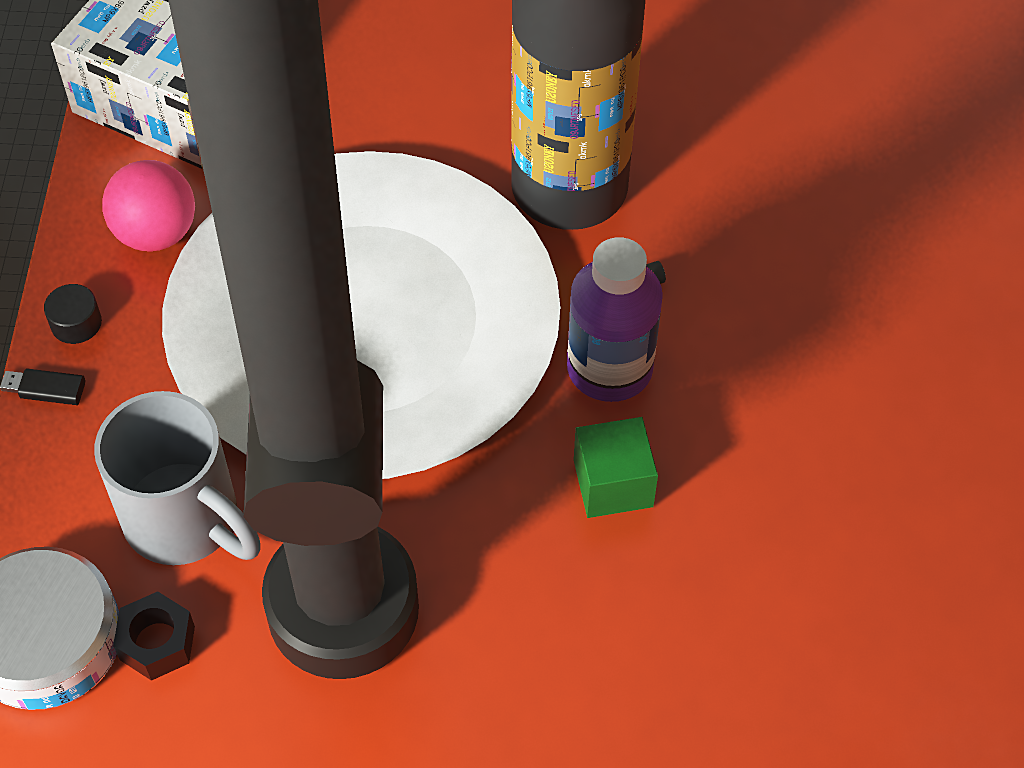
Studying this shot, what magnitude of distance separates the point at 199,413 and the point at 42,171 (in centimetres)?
105.8

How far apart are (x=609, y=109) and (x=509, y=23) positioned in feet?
0.70

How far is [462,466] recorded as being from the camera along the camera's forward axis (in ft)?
3.50

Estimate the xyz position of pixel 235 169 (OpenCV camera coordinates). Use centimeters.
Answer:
(-9.8, -7.6, 64.7)

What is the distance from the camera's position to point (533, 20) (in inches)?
39.84

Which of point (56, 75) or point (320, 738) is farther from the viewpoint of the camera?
point (56, 75)

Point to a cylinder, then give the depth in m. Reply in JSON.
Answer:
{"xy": [72, 313], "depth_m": 1.099}

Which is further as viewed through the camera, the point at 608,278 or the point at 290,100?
the point at 608,278

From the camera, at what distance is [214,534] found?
101.8 centimetres

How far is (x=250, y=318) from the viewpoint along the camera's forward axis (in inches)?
28.86

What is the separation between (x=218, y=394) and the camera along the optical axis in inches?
42.46

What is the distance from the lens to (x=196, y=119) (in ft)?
2.10

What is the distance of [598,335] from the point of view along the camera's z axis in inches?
40.72

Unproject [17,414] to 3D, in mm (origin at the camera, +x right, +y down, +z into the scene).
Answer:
(-295, 18, 1085)

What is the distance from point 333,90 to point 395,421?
268mm

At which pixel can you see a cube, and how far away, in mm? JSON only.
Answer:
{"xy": [615, 467], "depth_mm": 1023}

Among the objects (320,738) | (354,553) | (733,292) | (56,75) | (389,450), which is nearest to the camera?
(354,553)

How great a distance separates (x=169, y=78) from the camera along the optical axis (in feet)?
3.73

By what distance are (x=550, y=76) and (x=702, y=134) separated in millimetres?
191
